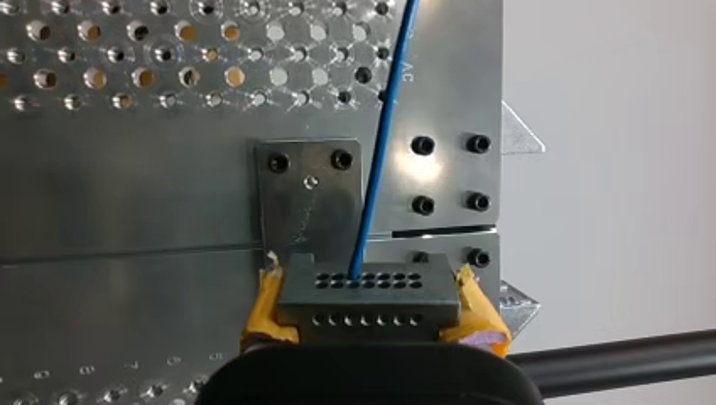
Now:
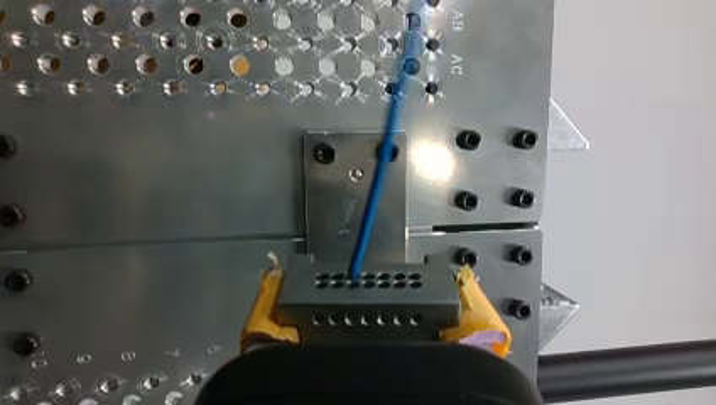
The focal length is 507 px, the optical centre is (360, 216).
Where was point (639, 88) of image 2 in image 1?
[593, 90]
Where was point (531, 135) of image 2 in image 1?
[483, 140]
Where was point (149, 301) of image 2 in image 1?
[106, 314]
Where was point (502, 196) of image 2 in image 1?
[458, 200]
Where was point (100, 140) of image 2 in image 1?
[50, 155]
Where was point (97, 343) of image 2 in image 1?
[54, 358]
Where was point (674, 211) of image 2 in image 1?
[632, 210]
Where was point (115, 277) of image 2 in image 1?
[71, 292]
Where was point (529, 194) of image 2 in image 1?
[484, 198]
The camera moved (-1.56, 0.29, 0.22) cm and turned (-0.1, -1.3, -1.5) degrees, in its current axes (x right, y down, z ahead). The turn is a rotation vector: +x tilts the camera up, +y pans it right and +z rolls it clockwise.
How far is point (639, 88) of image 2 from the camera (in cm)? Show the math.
Same point in image 1: (593, 90)
Lens distortion: small
Without the rotation = (593, 90) rotated by (0.1, 1.3, 1.5) degrees = (610, 94)
Parallax in x = 610 - 639 = -29 px
Pixels from centre = 610 - 360 = 250 px
Depth = (focal length · move right - pixels from centre · move ahead) / parallax = (507 · (-1.56) - 250 · 0.22) / (-29) = (-790.92 - 55) / (-29) = -845.92 / (-29) = 29.2 cm
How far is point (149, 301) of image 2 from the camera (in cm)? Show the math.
Same point in image 1: (106, 314)
Lens distortion: small
Without the rotation = (106, 314) rotated by (0.1, 1.3, 1.5) degrees = (118, 306)
Parallax in x = 118 - 149 = -31 px
Pixels from centre = 118 - 360 = -242 px
Depth = (focal length · move right - pixels from centre · move ahead) / parallax = (507 · (-1.56) - (-242) · 0.22) / (-31) = (-790.92 - (-53.24)) / (-31) = -737.68 / (-31) = 23.8 cm
